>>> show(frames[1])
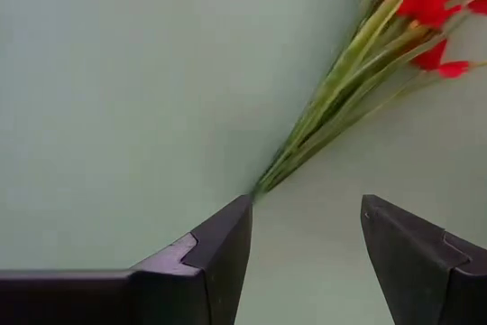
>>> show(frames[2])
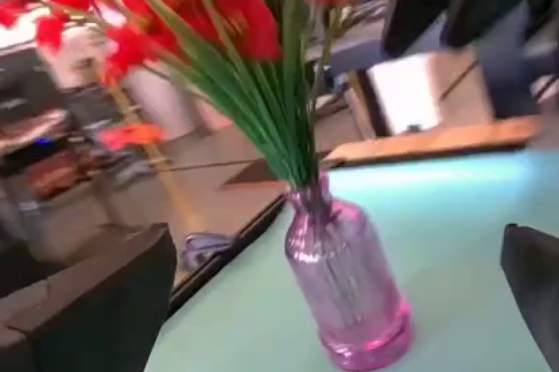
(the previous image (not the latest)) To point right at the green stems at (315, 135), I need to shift 1 cm right and 1 cm up.
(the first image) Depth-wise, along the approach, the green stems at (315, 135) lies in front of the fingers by 7 cm.
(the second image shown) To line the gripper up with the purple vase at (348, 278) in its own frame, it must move 11 cm down.
